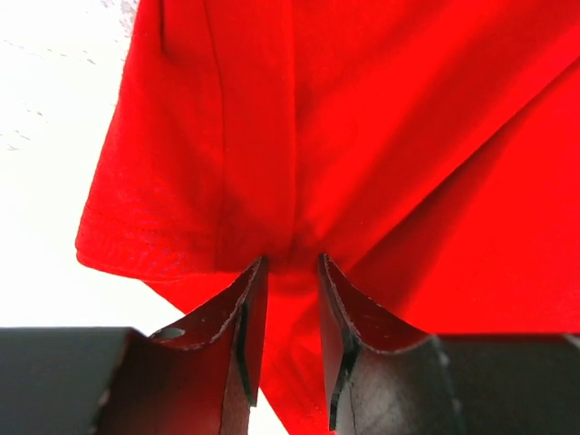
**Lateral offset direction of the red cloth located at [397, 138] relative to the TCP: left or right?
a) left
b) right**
b)

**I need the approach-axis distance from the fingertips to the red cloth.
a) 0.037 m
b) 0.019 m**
b)

